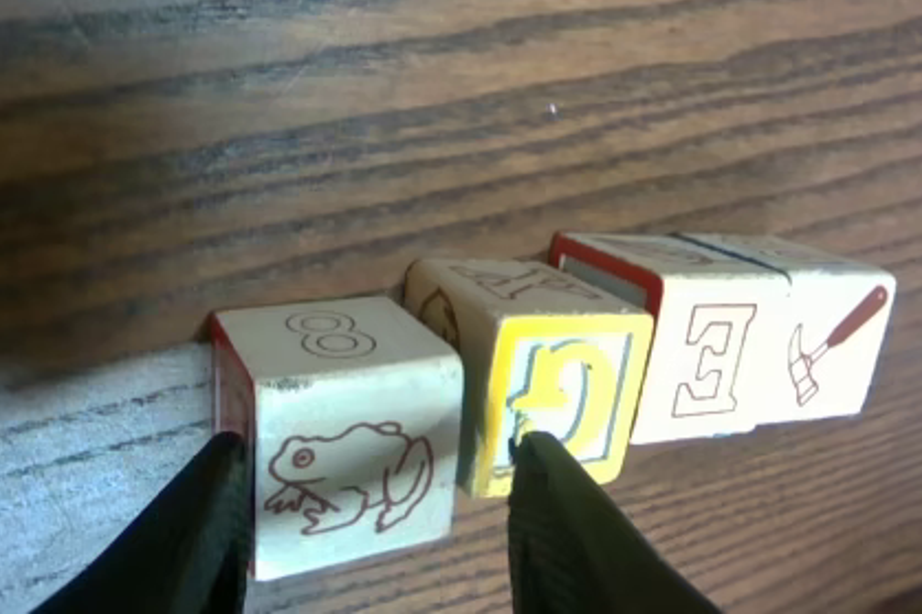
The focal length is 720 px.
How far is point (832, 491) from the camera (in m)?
0.197
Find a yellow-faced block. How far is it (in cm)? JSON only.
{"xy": [549, 337], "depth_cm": 10.5}
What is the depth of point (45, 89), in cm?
9.8
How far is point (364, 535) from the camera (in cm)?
9.9
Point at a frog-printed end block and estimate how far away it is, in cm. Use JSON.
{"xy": [353, 375], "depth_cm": 9.4}
